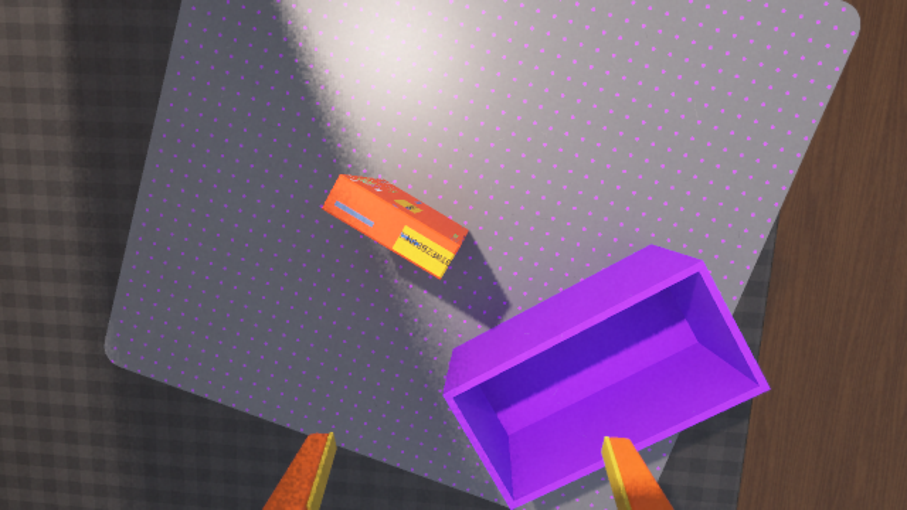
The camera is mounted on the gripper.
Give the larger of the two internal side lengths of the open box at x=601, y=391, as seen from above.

11.6 centimeters

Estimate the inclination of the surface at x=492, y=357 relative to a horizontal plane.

90 deg

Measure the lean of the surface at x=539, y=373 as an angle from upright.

90 deg

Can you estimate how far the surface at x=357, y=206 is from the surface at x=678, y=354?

18.6 centimeters

